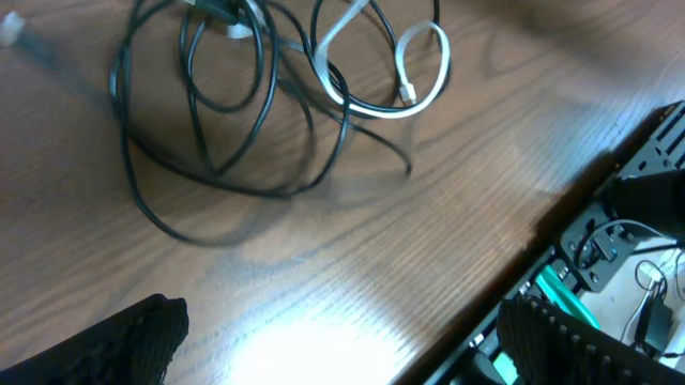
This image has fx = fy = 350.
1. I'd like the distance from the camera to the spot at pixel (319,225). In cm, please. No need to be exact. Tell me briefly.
Maybe 30 centimeters.
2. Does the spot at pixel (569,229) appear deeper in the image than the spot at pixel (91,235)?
Yes.
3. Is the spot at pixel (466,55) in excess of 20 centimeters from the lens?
Yes.
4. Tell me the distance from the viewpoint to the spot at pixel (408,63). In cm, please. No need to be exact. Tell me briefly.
35 centimeters from the camera.
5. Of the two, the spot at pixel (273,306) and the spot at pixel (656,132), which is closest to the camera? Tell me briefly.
The closer one is the spot at pixel (273,306).
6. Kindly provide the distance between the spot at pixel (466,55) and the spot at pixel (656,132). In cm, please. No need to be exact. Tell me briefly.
Estimated: 26 centimeters.
